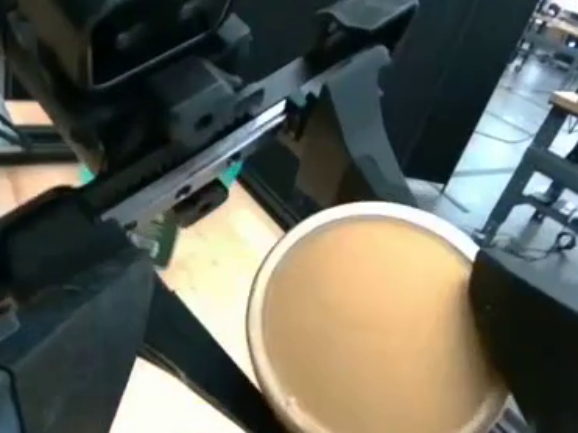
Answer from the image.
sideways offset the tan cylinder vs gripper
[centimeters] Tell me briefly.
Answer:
1.3 centimetres right to line up with the tan cylinder.
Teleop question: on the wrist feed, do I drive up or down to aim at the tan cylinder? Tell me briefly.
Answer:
Looks like down.
